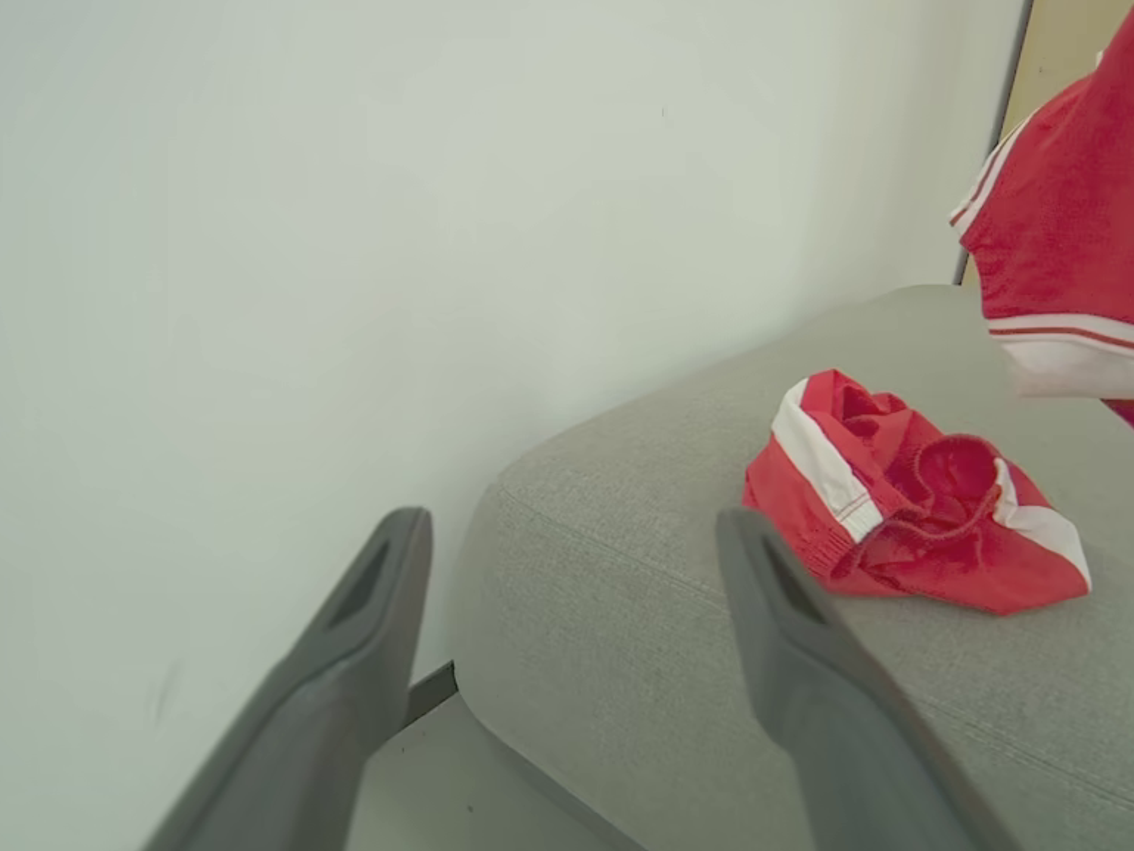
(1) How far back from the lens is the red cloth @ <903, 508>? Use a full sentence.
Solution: The camera depth at the red cloth @ <903, 508> is 15.7 inches.
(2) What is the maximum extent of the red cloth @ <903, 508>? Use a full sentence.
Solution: The overall length of the red cloth @ <903, 508> works out to 7.4 inches.
